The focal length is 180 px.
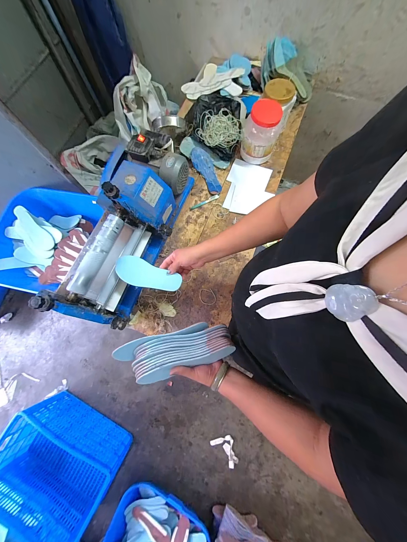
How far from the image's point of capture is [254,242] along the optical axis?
0.443 m

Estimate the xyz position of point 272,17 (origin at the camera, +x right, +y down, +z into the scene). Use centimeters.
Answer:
(32.3, -118.3, 86.3)

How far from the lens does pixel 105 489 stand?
1117 mm

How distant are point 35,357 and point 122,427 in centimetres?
78.7

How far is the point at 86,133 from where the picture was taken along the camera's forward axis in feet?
4.813

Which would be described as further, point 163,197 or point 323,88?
point 323,88

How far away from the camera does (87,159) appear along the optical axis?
128.8 cm

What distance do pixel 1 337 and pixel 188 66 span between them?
7.499 ft

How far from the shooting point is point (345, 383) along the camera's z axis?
159 mm

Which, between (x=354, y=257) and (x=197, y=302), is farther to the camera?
(x=197, y=302)

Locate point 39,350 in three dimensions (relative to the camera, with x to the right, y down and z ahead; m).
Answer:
(-1.173, 0.571, 1.327)

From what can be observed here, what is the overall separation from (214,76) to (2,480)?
2363 millimetres

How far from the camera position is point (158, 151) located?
0.669m

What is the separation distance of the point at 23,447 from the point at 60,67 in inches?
94.39

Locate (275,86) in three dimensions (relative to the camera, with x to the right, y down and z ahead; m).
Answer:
(0.283, -0.731, 0.731)

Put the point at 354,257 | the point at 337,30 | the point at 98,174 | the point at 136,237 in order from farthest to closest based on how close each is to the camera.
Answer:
1. the point at 98,174
2. the point at 337,30
3. the point at 136,237
4. the point at 354,257

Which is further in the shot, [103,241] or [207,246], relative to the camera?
[103,241]

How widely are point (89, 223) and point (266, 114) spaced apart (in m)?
1.023

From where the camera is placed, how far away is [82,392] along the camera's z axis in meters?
1.255

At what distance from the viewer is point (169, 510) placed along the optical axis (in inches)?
39.89

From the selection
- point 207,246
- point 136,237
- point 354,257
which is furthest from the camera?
point 136,237

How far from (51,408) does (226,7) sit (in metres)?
2.258

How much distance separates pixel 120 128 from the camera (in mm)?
1028
